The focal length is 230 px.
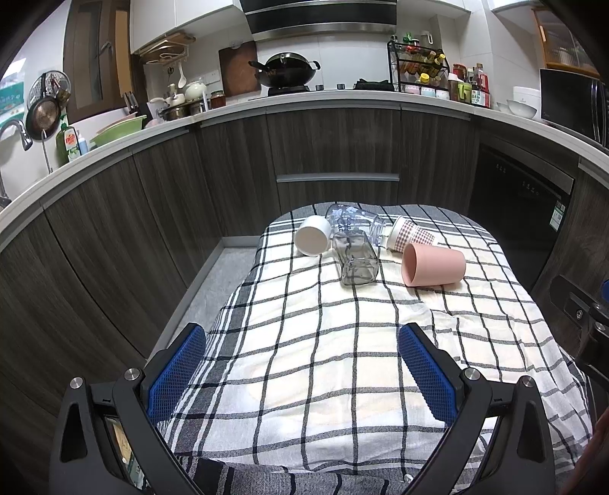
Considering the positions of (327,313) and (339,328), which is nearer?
(339,328)

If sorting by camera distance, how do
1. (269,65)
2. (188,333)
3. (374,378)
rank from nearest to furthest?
(188,333)
(374,378)
(269,65)

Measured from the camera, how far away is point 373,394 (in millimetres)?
236

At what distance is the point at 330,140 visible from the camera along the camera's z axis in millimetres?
936

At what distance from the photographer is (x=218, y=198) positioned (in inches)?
46.82

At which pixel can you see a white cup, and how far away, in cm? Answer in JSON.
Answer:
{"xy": [311, 239], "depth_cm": 44.7}

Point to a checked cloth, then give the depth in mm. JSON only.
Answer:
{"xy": [343, 342], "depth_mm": 304}

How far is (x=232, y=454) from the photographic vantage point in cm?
18.1

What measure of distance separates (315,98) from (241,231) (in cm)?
81.6

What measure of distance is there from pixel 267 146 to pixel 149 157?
53.0 centimetres

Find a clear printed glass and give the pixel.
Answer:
[352,220]

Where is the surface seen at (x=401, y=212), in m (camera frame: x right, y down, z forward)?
(0.267, -0.123, 0.581)

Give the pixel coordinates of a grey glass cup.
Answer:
(356, 262)

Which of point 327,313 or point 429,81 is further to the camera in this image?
point 429,81

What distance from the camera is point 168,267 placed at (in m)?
0.87

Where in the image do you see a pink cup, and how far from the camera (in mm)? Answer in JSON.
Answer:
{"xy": [434, 264], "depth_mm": 333}

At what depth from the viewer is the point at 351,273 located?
0.38 m

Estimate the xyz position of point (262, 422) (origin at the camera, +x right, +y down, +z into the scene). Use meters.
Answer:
(-0.046, 0.190, 0.220)

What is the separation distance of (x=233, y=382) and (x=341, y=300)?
207mm

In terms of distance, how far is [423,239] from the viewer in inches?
15.57

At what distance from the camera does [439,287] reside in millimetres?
363

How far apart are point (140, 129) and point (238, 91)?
2.355ft

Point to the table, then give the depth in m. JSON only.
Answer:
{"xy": [292, 342], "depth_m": 0.314}
